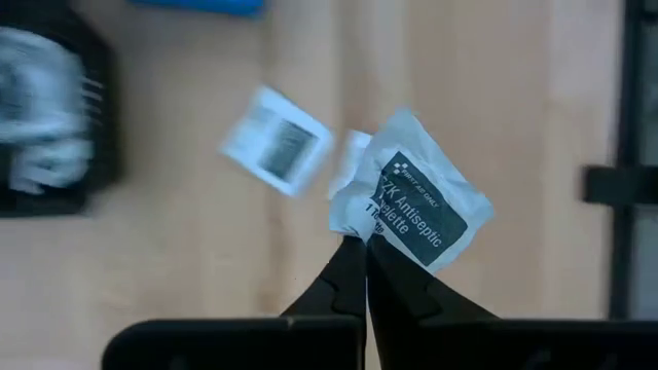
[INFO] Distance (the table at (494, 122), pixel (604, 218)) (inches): 4.0
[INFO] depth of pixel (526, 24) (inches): 8.4
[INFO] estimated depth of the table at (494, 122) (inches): 8.6
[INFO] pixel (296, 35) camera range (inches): 8.4
